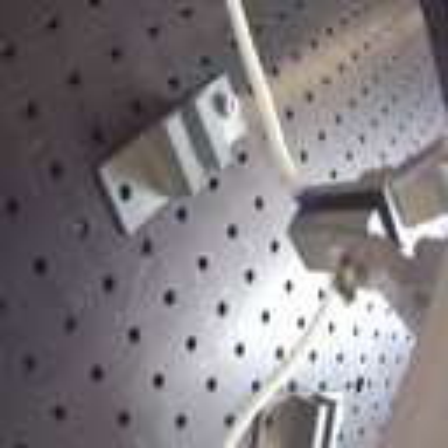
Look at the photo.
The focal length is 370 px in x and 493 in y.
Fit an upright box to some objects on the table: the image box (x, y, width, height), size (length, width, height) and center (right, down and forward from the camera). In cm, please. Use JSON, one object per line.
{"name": "silver metal bracket", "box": [98, 74, 147, 160], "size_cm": [8.8, 3.2, 2.8], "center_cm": [-1.7, -3.0, 18.4]}

